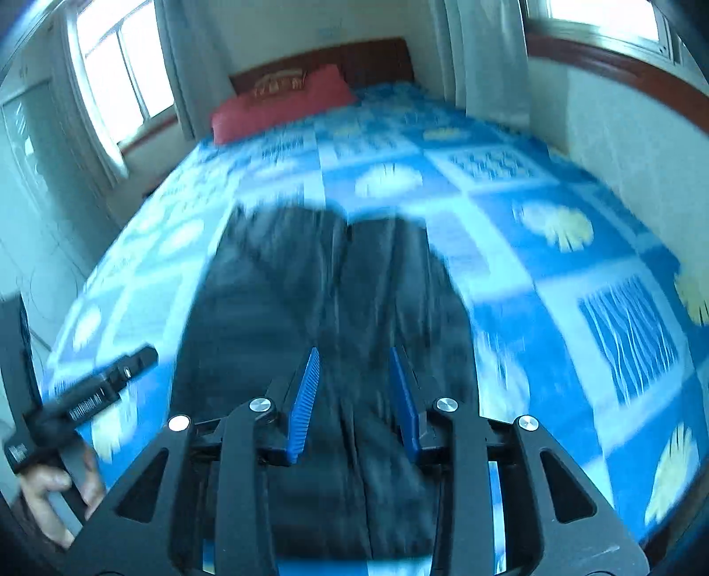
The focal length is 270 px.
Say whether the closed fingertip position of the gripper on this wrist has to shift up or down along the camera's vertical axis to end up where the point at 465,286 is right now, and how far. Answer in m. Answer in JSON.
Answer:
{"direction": "up", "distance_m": 0.037}

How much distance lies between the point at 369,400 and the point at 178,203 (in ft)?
2.748

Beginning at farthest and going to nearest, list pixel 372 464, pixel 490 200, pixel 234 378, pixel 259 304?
pixel 490 200, pixel 259 304, pixel 234 378, pixel 372 464

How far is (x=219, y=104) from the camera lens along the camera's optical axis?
126.2 centimetres

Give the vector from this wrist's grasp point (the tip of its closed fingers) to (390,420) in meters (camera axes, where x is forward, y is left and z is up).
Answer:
(0.076, -0.028, -0.075)

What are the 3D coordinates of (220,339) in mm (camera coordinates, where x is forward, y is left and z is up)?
(292, 160, -63)

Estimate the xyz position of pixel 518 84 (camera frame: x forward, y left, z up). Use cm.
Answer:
(42.1, -39.3, 48.5)

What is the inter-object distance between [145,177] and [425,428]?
2.350 metres

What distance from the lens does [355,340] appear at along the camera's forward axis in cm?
26.2

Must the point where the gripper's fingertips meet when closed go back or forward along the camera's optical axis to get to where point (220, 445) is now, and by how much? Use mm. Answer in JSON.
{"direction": "back", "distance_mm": 70}

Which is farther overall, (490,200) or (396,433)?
(490,200)

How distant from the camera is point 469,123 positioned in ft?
2.221

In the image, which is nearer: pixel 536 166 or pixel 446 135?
pixel 536 166

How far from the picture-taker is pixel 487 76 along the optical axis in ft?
1.508

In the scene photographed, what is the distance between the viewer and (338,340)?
0.872ft

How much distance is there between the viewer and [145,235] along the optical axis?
61.1 cm

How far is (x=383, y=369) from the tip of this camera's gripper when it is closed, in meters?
0.118

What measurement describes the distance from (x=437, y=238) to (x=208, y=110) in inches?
67.90

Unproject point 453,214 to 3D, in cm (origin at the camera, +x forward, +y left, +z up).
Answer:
(39.6, -15.5, 11.3)

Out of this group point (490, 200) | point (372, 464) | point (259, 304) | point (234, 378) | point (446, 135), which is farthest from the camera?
point (446, 135)

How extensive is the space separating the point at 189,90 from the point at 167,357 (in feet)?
5.638

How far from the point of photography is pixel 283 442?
0.205 ft

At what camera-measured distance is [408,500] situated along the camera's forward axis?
15.6cm

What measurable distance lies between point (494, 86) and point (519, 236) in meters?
0.460

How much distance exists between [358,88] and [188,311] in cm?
162.0

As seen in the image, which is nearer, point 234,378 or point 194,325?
point 234,378

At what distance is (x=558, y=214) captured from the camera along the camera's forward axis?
0.343m
